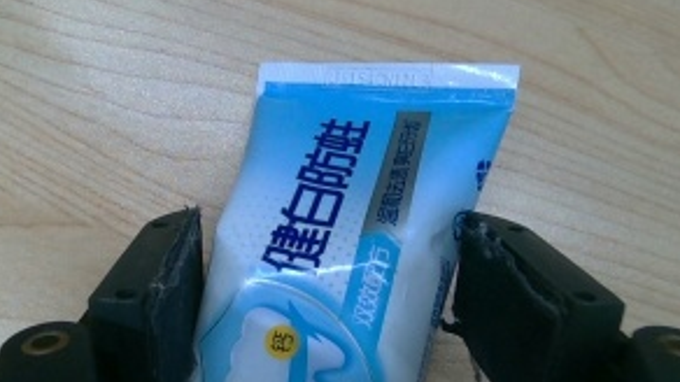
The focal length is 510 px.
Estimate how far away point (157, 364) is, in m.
0.070
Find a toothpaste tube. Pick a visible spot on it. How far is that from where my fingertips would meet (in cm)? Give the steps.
Where the fingertips would meet: at (330, 262), depth ~ 11.2 cm
Toothpaste tube: at (345, 257), depth ~ 9.0 cm
Forward = object depth - fingertip depth = 9.0 - 11.2 = -2.2 cm
Right of the fingertips ~ 0.1 cm
Down from the fingertips ~ -0.2 cm
Total distance = sqrt(forward**2 + right**2 + down**2) = sqrt((-2.2)**2 + 0.1**2 + (-0.2)**2) = 2.2 cm
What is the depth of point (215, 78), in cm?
12.4
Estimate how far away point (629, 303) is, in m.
0.122
